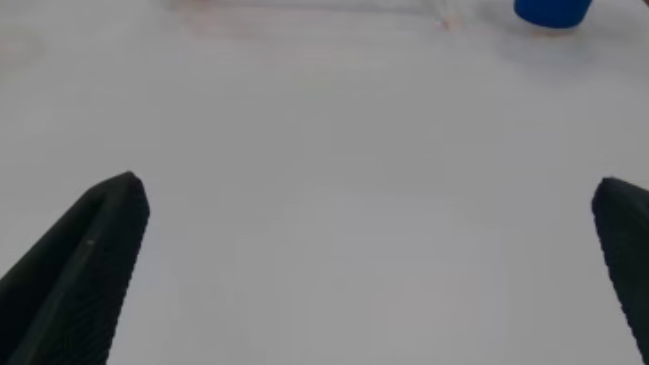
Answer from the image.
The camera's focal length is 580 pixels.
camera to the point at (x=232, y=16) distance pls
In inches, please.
~19.8 in
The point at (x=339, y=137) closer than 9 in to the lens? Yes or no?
no
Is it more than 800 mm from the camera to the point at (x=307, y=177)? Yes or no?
no
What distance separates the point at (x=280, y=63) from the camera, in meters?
~0.446 m
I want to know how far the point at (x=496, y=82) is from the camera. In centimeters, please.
~43.6 cm
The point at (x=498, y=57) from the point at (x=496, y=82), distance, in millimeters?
~38 mm
